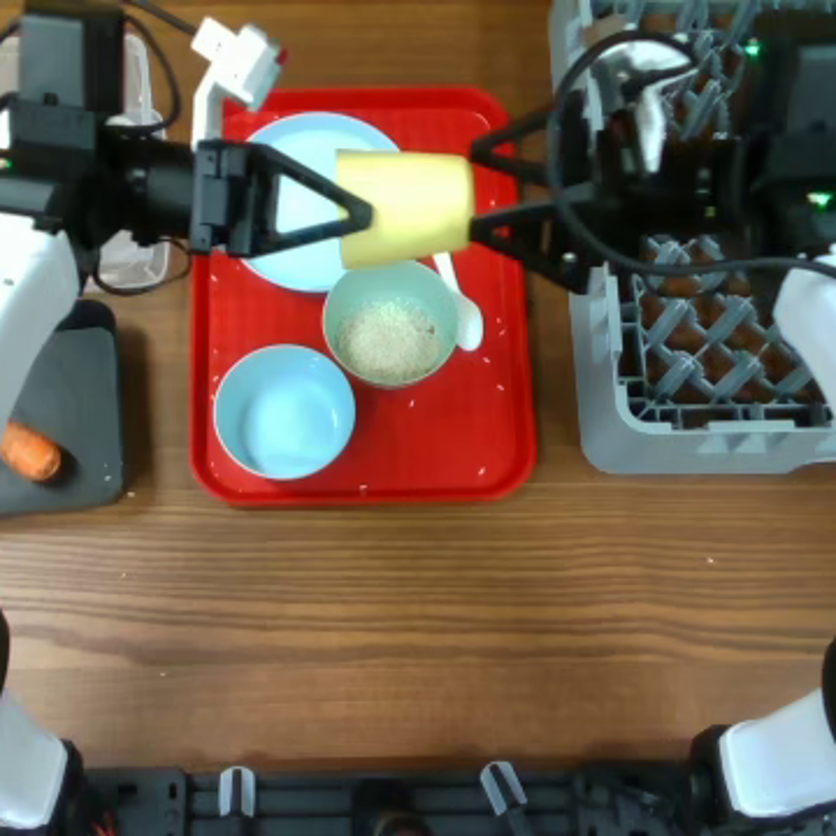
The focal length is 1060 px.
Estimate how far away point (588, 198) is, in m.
0.59
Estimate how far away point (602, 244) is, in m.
0.60
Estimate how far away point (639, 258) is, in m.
0.63
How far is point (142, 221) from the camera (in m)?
0.63
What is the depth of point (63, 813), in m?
0.69
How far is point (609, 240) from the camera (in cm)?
60.3
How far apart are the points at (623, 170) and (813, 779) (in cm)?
35.2
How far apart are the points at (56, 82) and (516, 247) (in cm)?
27.7
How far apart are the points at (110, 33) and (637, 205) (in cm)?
31.5
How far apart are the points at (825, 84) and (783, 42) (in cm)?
3.3
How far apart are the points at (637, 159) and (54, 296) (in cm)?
34.0
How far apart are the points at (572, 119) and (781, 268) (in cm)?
18.5
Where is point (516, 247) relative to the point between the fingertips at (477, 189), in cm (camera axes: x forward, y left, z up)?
-3.8, -1.9, -4.3
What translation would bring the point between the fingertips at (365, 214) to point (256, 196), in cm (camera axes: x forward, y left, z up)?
-1.1, 6.5, 0.9
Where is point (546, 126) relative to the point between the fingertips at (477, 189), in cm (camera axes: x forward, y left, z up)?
2.1, -4.8, 4.5
